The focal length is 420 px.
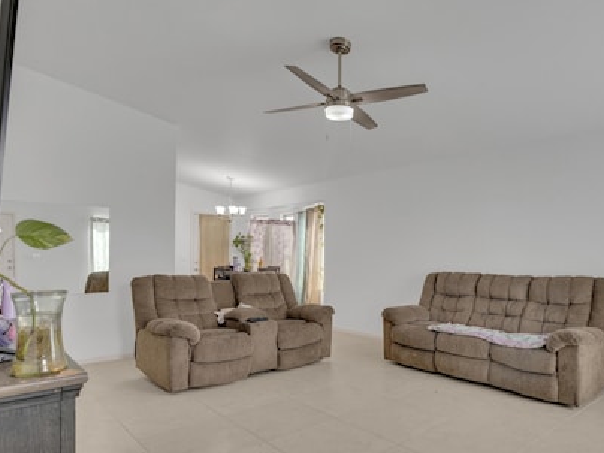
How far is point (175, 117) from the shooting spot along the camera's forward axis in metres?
5.28

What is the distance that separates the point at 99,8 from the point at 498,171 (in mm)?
3921

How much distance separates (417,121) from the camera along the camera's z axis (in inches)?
168

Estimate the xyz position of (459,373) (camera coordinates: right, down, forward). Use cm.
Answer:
(146, 135, 362)

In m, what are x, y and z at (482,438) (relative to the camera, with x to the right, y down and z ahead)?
(1.16, 1.37, 2.47)

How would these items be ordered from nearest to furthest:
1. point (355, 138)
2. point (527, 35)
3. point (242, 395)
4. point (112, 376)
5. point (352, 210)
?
point (527, 35) < point (242, 395) < point (112, 376) < point (355, 138) < point (352, 210)

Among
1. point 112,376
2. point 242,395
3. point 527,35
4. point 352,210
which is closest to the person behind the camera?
point 527,35

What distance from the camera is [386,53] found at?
3.13 meters

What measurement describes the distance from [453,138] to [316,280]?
3.84m

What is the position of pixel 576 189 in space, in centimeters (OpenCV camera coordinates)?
(271, -37, 383)

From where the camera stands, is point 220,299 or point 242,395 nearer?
point 242,395

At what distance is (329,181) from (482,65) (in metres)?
3.91

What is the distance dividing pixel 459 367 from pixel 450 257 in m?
1.64

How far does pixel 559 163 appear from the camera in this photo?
13.1 ft

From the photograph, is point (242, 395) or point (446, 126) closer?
point (242, 395)

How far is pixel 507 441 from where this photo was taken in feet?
7.92

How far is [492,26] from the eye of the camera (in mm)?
2628

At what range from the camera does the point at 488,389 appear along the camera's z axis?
135 inches

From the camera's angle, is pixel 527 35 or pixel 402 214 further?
pixel 402 214

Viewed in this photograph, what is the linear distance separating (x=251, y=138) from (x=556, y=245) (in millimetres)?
3768

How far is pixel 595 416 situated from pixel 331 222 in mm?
4596

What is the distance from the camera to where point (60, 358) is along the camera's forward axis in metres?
0.97

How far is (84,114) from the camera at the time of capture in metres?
4.90
